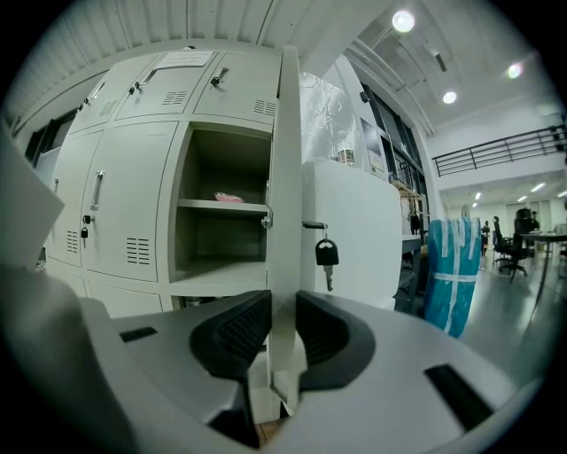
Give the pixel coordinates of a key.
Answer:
(325, 253)

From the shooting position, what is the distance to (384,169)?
1337mm

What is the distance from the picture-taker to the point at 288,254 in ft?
0.34

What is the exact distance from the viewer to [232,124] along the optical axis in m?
0.31

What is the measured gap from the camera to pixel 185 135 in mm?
265

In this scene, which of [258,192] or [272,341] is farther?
[258,192]

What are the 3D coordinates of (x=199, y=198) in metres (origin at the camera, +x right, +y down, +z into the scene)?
(-0.419, -0.134, 0.605)

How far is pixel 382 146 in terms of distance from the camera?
4.566ft

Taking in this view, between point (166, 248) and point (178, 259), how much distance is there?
11.0 cm

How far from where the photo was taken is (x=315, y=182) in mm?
317

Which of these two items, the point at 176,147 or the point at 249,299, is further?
the point at 176,147

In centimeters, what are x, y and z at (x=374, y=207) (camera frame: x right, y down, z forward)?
(30.7, -5.7, 39.7)

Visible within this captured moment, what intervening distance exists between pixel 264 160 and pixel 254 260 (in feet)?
1.43

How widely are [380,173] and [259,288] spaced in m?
1.69

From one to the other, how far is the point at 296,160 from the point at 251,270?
394 mm

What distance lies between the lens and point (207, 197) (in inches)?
24.71

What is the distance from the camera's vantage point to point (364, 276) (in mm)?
375

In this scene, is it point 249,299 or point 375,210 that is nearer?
point 249,299
